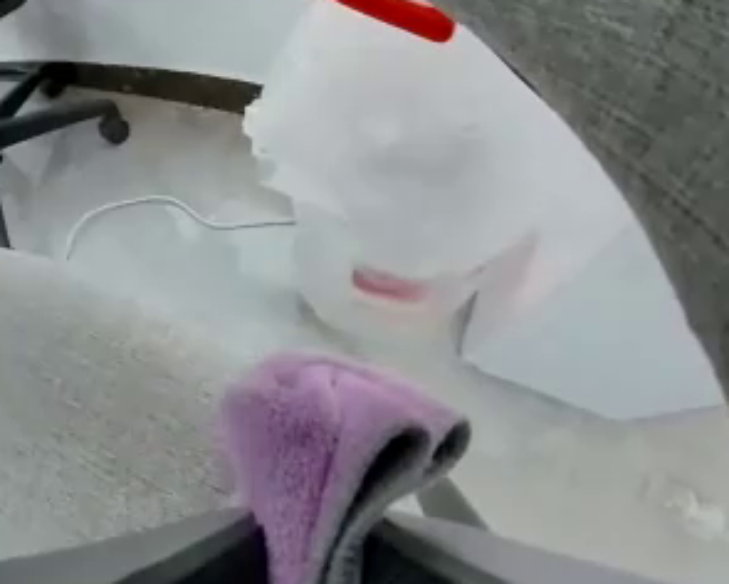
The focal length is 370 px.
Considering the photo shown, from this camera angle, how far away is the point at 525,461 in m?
0.542

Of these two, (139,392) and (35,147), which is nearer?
(139,392)

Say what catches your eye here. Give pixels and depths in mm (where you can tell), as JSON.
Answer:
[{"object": "backrest", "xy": [698, 30]}, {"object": "purple cloth", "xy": [310, 463], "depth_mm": 86}]

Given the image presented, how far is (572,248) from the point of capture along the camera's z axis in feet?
1.008

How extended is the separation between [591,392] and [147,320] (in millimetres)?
571

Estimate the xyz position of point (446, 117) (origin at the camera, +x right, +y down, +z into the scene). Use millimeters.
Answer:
(56, -117, 243)

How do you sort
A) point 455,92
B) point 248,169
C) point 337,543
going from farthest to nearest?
1. point 248,169
2. point 455,92
3. point 337,543

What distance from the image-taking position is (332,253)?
1.294ft

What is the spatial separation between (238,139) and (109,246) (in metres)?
0.370

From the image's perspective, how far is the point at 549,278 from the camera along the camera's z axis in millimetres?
345

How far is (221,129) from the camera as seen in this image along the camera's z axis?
31.67 inches

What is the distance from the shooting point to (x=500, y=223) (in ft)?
1.053

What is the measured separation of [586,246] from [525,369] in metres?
0.285

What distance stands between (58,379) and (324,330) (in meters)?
0.501

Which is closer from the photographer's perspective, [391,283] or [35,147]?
[391,283]

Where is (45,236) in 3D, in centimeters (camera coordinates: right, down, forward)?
(-71.8, -14.7, 66.8)

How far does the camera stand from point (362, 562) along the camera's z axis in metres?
0.083

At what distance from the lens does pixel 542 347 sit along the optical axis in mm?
439
